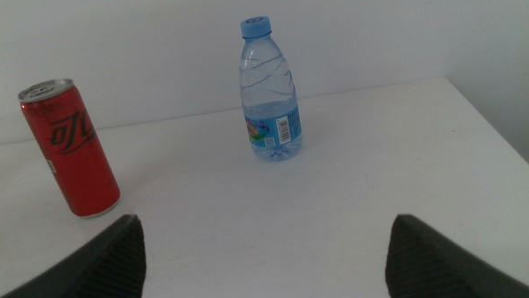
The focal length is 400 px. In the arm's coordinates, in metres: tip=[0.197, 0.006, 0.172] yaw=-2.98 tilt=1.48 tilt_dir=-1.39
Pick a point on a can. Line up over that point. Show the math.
Can: pixel (70, 147)
Spot straight below the gripper: below the picture
Error right in the picture ≈ -0.200 m
Error up in the picture ≈ 0.272 m
Picture right, in the arm's axes = (cos(yaw), sin(yaw)) = (cos(-2.98), sin(-2.98)) = (-0.987, -0.161)
Picture up, in the arm's axes = (-sin(yaw), cos(yaw)) = (0.161, -0.987)
Move = error right × picture right + error up × picture up = -0.200 × (-0.987, -0.161) + 0.272 × (0.161, -0.987) = (0.241, -0.236) m
Goal = tip + move = (0.197, 0.006) + (0.241, -0.236) = (0.438, -0.230) m
Distance to move = √(0.241² + (-0.236)²) = 0.337 m
Lined up before moving (within 0.02 m)? 0.337 ≥ 0.02, so no
